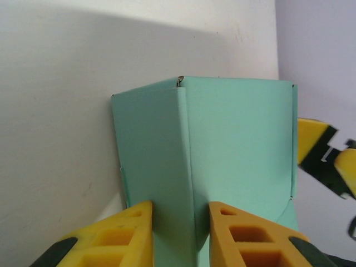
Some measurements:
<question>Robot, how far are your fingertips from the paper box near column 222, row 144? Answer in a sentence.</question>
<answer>I'd put it at 35 mm.</answer>
